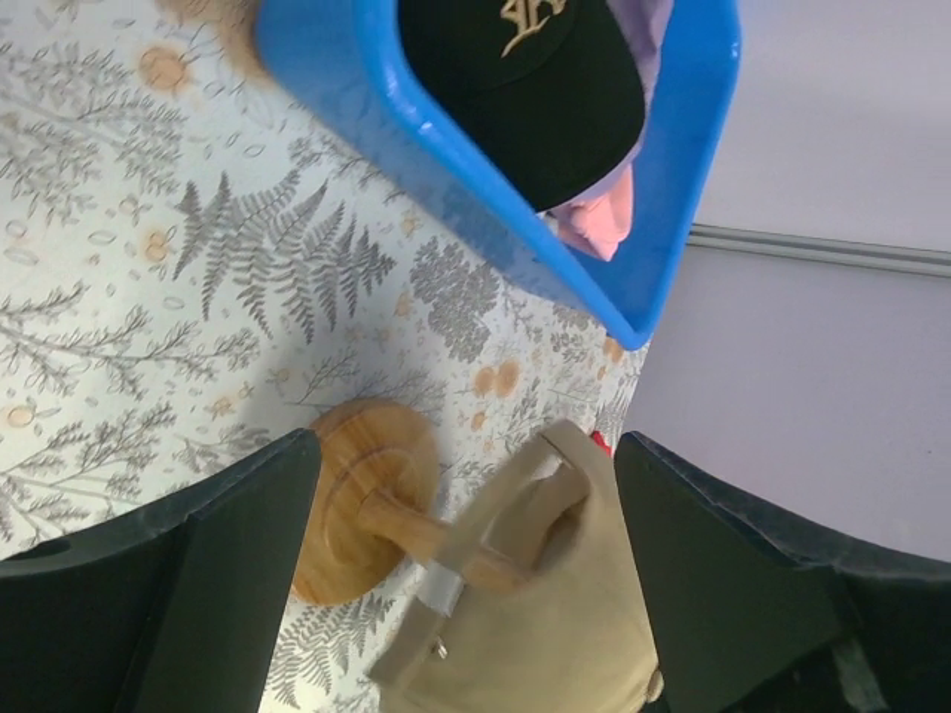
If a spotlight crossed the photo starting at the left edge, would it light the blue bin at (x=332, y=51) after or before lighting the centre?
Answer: before
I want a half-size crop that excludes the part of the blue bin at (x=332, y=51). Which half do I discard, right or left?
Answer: left
